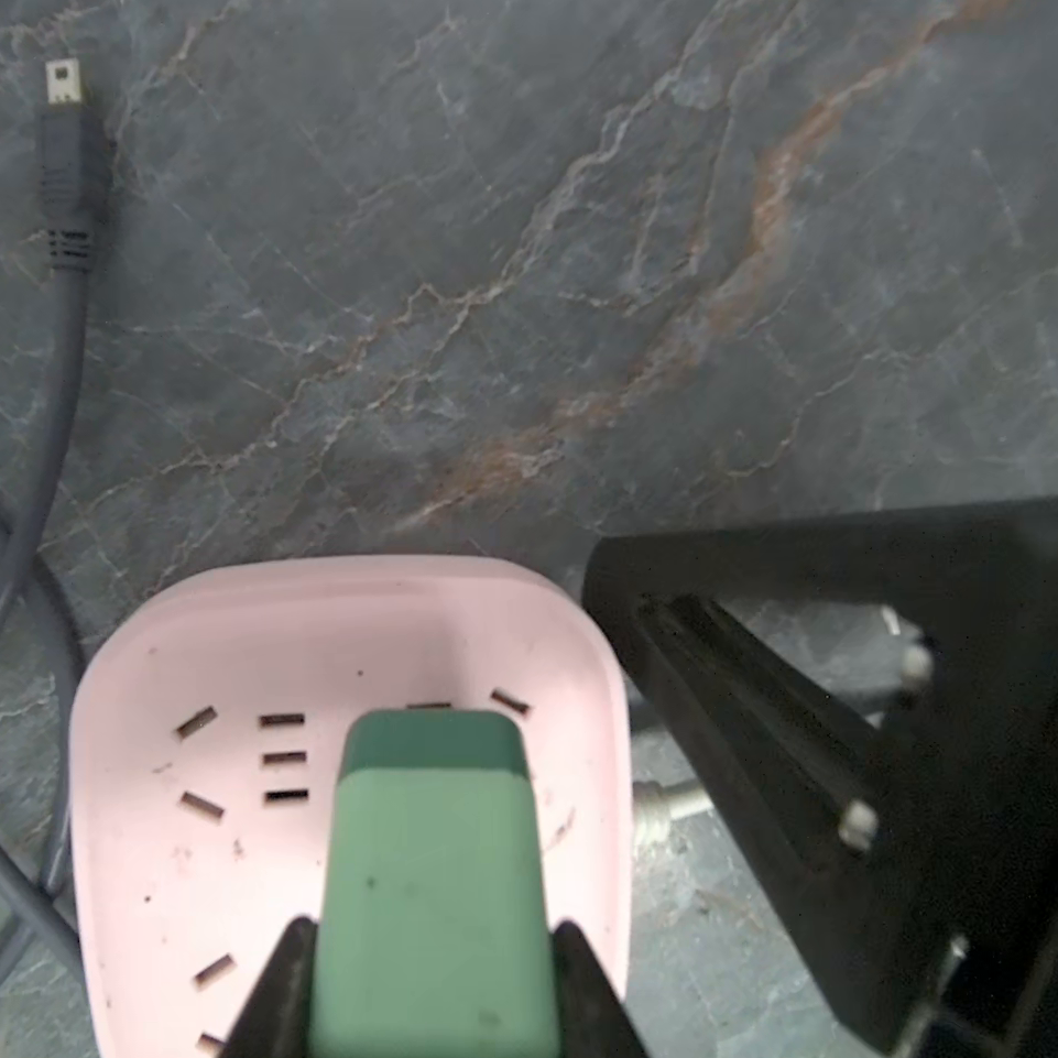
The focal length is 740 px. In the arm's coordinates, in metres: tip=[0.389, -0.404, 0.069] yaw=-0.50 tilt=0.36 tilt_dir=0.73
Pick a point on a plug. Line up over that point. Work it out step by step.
Plug: at (72, 137)
Going straight down, the gripper lands at: (435, 945)
Offset right in the image ≈ -0.057 m
Offset up in the image ≈ 0.111 m
Image right, in the arm's axes = (cos(yaw), sin(yaw)) = (cos(-0.50), sin(-0.50)) = (0.878, -0.479)
Image up, in the arm's axes = (-sin(yaw), cos(yaw)) = (0.479, 0.878)
Move = offset right × image right + offset up × image up = -0.057 × (0.878, -0.479) + 0.111 × (0.479, 0.878) = (0.003, 0.125) m
Target = tip + move = (0.389, -0.404) + (0.003, 0.125) = (0.392, -0.279) m
Distance to move = √(0.003² + 0.125²) = 0.125 m
Lined up already (within 0.02 m)? 0.125 ≥ 0.02, so no
